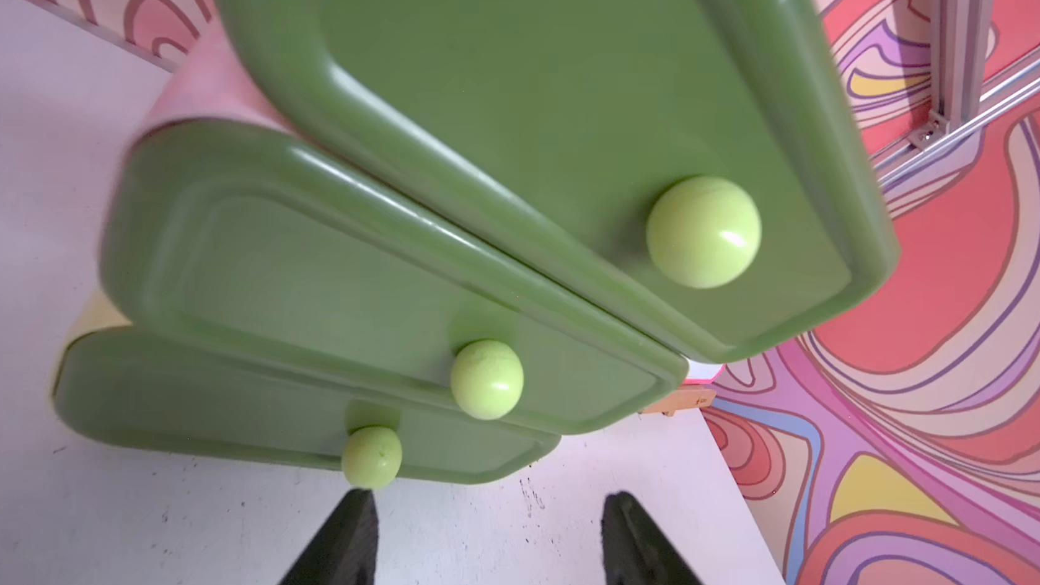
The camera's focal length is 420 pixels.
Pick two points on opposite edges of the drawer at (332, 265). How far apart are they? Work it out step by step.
True size ≈ 18.1 cm
Edges: (112, 205), (687, 364)
Size in pixels = √((687 - 112)² + (364 - 205)²) = 597 px
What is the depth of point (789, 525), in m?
0.56
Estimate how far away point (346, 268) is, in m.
0.10
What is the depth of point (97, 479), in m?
0.14
